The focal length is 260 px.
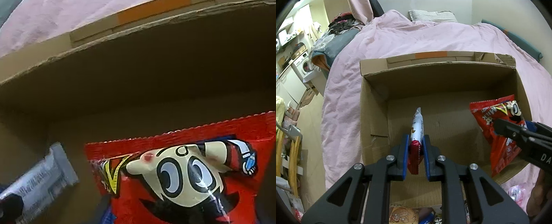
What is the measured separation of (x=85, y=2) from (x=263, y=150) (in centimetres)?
54.1

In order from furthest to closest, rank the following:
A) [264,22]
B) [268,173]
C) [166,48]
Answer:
[268,173]
[166,48]
[264,22]

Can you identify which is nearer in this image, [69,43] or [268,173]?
[268,173]

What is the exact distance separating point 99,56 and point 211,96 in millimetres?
100

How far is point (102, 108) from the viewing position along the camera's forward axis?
0.828 feet

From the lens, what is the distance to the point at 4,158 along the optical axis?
0.245 meters

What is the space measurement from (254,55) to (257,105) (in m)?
0.057

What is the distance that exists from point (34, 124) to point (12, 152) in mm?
44

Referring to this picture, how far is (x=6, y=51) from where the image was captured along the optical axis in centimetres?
44.9

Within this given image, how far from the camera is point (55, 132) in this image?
29.5 centimetres

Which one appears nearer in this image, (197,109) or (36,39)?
(197,109)

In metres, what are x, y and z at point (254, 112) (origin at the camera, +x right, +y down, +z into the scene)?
(0.090, -0.001, 0.190)

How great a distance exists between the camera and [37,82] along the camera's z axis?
0.642 feet

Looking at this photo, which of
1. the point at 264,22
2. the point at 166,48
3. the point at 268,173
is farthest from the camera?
the point at 268,173

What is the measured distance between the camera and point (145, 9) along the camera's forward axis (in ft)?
1.019

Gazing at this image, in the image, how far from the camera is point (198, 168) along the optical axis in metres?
0.094

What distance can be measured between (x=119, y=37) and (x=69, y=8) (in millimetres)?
450

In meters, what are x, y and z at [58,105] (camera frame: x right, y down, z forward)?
(-0.076, -0.007, 0.245)

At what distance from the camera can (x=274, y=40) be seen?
5.01 inches

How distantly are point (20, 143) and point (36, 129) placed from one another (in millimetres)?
30

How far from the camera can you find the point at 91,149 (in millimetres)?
129

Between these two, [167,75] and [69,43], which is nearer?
[167,75]

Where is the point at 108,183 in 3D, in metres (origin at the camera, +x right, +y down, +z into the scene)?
(-0.013, 0.030, 0.109)
